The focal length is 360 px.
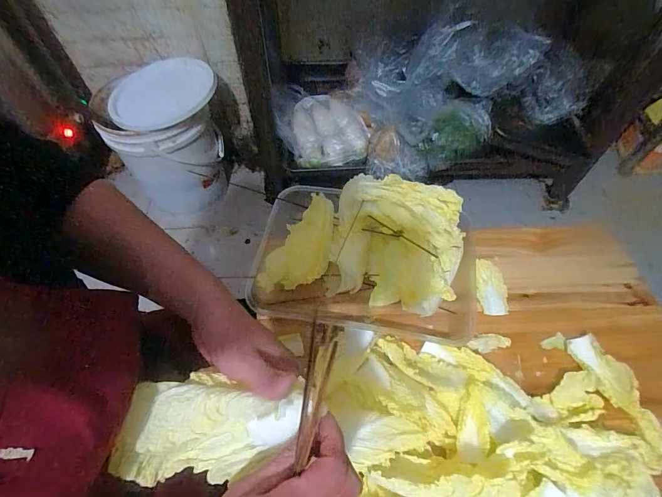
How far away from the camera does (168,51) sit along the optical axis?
46.36 inches

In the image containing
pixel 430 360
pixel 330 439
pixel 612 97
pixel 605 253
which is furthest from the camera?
pixel 612 97

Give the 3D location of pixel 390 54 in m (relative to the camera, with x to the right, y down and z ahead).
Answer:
(0.210, -0.689, 1.266)

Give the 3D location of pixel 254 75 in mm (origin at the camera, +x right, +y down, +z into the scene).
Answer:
(-272, -612, 1264)

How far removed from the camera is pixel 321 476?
23.4cm

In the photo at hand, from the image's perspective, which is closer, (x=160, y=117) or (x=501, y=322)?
(x=501, y=322)

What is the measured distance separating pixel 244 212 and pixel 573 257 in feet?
3.554

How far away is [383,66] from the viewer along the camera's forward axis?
128.1cm

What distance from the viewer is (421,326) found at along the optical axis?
23.42 inches

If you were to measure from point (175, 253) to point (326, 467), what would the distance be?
0.805 feet

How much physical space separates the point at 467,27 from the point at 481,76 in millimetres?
153

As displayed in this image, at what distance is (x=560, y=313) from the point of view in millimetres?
614

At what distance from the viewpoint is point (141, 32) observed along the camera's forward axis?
1.106 m

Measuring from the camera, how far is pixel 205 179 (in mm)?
1306

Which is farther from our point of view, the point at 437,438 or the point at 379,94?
the point at 379,94

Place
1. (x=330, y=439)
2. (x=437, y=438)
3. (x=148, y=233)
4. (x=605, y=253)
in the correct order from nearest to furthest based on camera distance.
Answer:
(x=330, y=439) → (x=148, y=233) → (x=437, y=438) → (x=605, y=253)

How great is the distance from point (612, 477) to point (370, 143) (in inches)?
41.33

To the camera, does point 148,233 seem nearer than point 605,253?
Yes

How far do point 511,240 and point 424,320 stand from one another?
255mm

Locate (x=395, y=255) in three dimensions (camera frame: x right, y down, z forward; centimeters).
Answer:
(9.4, 1.0, 52.0)

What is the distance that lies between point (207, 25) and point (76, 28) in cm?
38.1

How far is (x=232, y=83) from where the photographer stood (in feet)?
4.176

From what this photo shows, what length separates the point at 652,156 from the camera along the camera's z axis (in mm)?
1406
